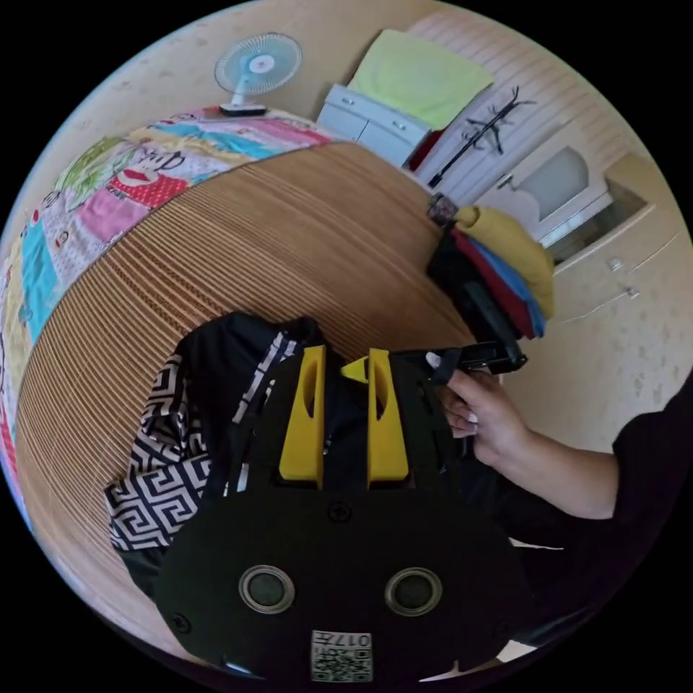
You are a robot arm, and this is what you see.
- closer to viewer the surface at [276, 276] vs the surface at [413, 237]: surface at [276, 276]
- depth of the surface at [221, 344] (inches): 7
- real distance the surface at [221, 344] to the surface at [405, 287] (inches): 12
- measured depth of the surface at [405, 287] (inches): 14
